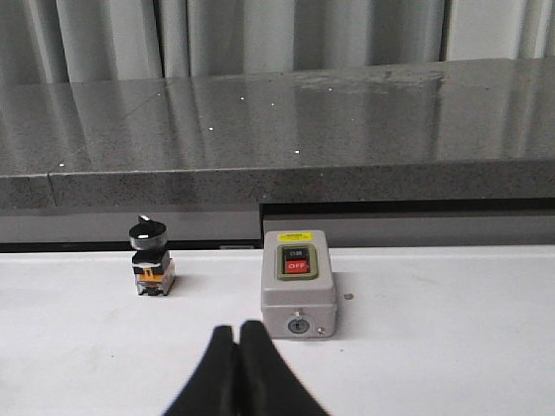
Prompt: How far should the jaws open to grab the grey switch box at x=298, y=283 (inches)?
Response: 2.2 inches

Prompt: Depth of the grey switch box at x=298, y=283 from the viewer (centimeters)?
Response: 38.1 centimeters

